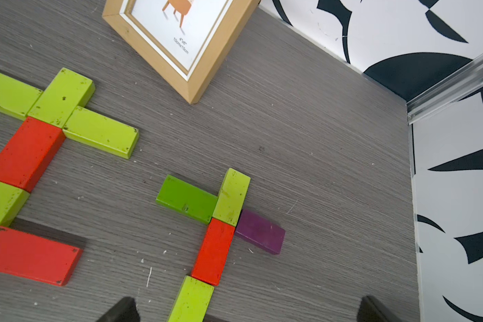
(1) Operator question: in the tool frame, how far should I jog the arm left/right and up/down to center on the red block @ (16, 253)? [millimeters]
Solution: Left by 189 mm, then down by 45 mm.
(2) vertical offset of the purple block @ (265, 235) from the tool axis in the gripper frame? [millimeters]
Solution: Down by 88 mm.
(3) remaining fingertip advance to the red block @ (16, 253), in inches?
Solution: Approximately 2.9 in.
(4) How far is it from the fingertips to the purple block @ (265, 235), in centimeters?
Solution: Approximately 17.2 cm.
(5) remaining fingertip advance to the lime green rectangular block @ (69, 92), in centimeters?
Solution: Approximately 17.8 cm.
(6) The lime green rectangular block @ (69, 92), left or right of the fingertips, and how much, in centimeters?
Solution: Left by 18.6 cm.
